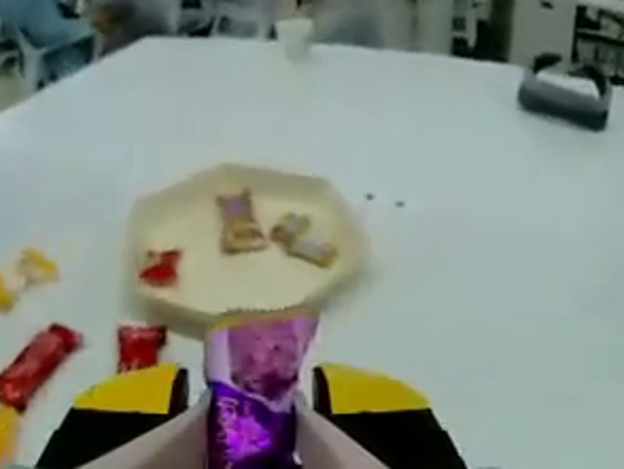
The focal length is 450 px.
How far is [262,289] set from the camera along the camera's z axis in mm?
367

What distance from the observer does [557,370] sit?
0.301 m

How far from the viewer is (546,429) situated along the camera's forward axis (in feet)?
0.861

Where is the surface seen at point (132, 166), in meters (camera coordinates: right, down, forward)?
(-0.222, -0.081, 0.522)

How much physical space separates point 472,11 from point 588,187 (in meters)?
2.276

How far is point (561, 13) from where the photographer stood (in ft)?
6.922

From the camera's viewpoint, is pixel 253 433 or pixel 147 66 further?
pixel 147 66

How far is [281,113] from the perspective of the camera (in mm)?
648

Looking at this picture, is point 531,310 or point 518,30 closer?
point 531,310

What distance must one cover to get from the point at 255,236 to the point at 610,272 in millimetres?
352

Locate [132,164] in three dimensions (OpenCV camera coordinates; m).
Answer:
(-0.223, -0.084, 0.525)

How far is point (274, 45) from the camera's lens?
955 mm

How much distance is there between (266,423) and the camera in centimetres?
10.1

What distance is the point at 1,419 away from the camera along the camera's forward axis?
0.768ft

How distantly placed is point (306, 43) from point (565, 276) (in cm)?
66.1

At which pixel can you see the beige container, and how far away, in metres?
(249, 249), 0.402 metres

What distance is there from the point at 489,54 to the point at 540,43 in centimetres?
41.5

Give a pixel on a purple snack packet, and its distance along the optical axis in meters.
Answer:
[255,414], 0.101 meters

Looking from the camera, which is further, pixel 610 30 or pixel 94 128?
pixel 610 30
